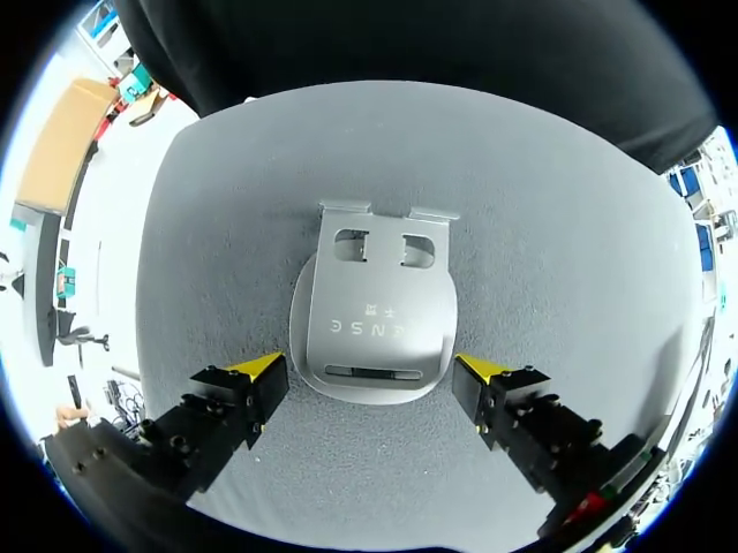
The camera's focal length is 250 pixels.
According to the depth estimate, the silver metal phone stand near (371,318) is 0.10 m from the camera.
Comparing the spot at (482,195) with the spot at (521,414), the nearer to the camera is the spot at (521,414).
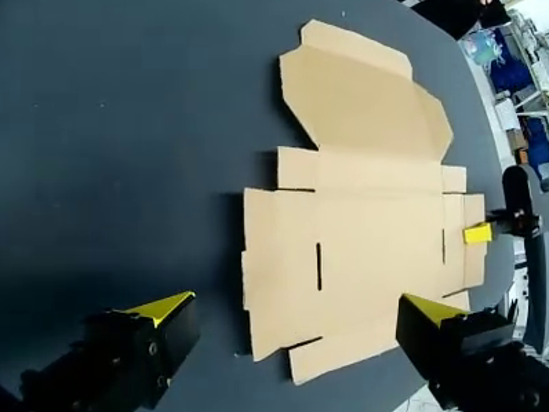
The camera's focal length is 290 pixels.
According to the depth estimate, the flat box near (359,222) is 0.27 m from the camera.
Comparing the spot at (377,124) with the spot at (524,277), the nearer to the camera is the spot at (377,124).
